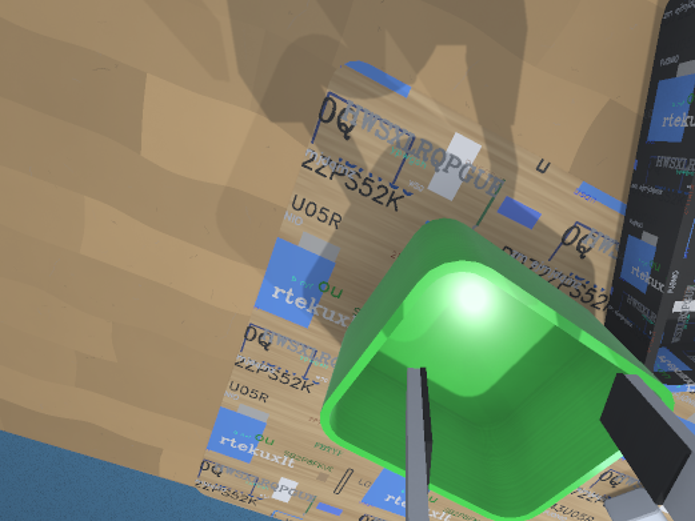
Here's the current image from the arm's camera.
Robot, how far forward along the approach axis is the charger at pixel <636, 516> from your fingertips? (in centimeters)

7.9

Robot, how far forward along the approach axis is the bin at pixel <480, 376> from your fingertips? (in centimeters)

9.8

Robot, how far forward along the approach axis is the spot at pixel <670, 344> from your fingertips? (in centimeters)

9.6

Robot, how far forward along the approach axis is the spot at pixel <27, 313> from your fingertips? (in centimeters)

10.4

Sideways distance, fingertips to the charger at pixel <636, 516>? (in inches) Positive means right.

+6.0

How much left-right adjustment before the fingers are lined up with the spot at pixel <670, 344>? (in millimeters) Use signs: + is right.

+136

